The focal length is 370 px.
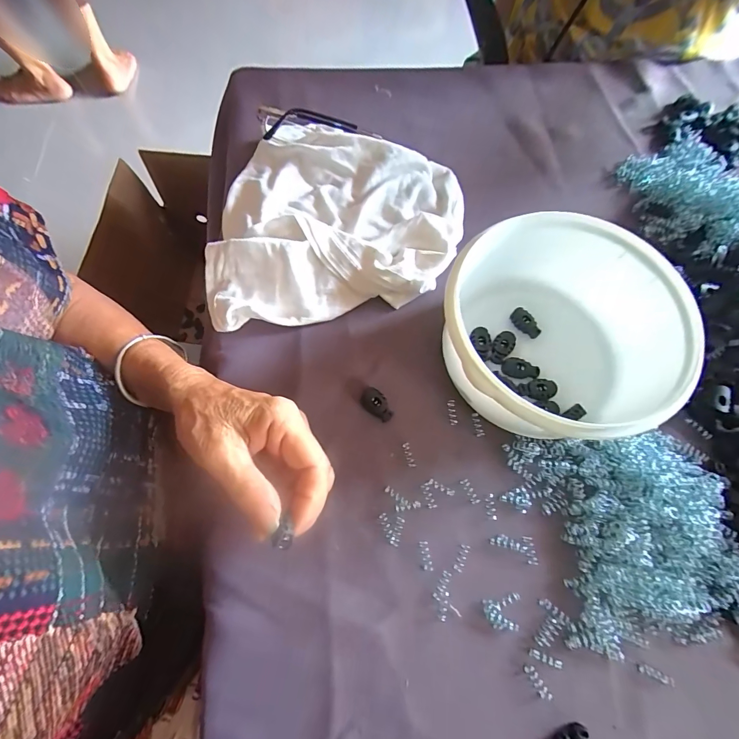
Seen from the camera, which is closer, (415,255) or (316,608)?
(316,608)

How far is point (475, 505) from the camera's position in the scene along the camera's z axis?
0.268 meters

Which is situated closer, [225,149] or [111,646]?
[111,646]

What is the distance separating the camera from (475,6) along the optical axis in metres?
0.524

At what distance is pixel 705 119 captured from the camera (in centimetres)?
39.9

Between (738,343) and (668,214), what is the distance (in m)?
0.136

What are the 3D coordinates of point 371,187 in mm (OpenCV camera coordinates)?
(2, -163, 333)

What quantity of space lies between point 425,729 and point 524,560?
0.116 metres

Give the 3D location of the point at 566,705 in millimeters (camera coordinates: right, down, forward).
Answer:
(121, 205, 227)

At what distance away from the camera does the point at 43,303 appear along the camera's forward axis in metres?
0.260

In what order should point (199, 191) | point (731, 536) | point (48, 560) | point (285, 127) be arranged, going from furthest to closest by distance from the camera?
1. point (199, 191)
2. point (285, 127)
3. point (731, 536)
4. point (48, 560)

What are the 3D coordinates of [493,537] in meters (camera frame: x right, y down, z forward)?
(0.087, 0.118, 0.260)

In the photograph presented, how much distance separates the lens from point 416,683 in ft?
0.762

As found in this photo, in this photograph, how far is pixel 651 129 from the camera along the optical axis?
403 mm

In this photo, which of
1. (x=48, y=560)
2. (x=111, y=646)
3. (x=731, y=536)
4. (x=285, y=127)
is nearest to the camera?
(x=48, y=560)

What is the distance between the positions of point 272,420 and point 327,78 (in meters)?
0.427

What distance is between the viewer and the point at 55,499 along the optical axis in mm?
215

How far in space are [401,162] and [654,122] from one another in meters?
0.304

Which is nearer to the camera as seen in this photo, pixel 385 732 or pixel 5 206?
pixel 385 732

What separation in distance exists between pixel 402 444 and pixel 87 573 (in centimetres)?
20.8

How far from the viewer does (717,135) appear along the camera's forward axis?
1.279ft

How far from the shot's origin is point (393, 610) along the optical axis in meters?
0.245

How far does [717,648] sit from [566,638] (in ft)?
0.321
